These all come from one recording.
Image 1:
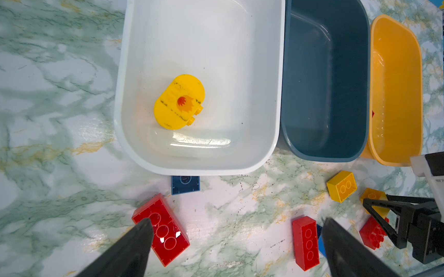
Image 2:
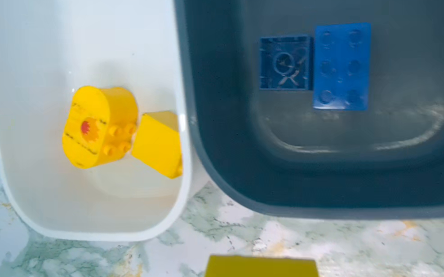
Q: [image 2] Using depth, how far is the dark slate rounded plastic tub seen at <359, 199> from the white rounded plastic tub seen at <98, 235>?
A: 6.5 inches.
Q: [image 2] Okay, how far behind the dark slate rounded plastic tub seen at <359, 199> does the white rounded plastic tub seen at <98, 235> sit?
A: 2.4 inches.
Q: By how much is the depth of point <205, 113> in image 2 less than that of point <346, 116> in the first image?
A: 3.9 inches.
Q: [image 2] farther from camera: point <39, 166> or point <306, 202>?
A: Point <39, 166>.
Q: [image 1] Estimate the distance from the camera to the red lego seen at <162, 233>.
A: 8.0 inches.
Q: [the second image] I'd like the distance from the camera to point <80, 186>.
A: 11.1 inches.
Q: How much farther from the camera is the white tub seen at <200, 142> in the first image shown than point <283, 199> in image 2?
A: 2.9 inches.
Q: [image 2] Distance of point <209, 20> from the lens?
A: 7.3 inches.
